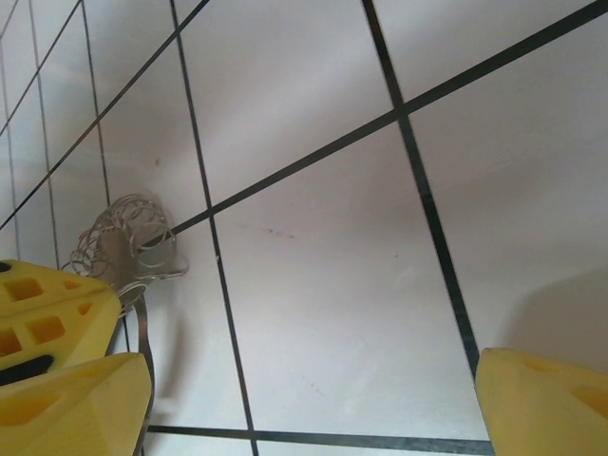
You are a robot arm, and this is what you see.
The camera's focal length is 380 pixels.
Which of the spot at pixel (80, 389) and the spot at pixel (125, 51) is at the greater distance from the camera?
A) the spot at pixel (80, 389) B) the spot at pixel (125, 51)
Answer: B)
Which is the closer of the two, the spot at pixel (576, 140) or the spot at pixel (272, 402)?
A) the spot at pixel (272, 402) B) the spot at pixel (576, 140)
Answer: B)
the camera and the spot at pixel (225, 74) less than 10 inches apart?
A) No B) Yes
Answer: B)
What depth does the camera see the spot at pixel (169, 429) at?
A) 27.5 inches B) 14.6 inches C) 7.8 inches
Answer: C)
Could you estimate how far the spot at pixel (337, 123) is from the camera?
A) 10.4 inches B) 20.8 inches C) 5.2 inches
Answer: C)
